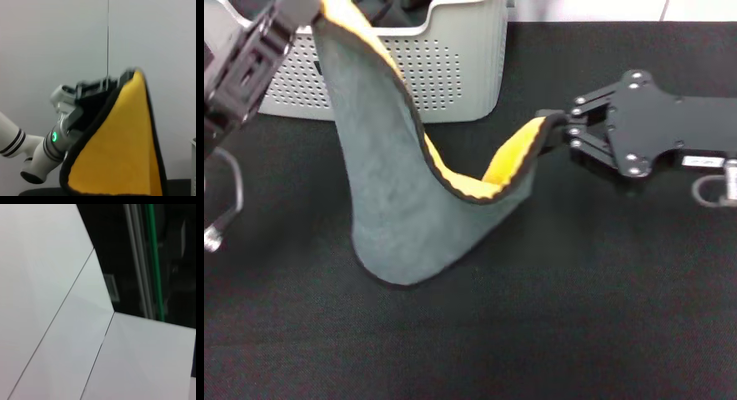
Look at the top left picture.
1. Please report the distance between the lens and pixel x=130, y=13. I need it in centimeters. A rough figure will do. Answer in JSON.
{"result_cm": 73}
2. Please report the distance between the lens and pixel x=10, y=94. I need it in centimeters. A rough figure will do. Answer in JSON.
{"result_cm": 71}
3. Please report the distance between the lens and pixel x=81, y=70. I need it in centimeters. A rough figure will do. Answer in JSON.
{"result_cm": 73}
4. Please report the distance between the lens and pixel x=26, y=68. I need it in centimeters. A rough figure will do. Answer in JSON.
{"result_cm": 71}
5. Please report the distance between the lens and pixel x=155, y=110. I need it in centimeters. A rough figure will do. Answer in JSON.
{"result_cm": 76}
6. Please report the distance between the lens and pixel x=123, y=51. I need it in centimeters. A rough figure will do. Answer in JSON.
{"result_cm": 74}
